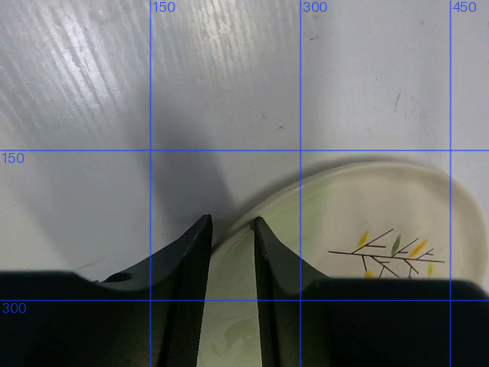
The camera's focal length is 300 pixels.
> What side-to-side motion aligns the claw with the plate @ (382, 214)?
Right by 0.08 m
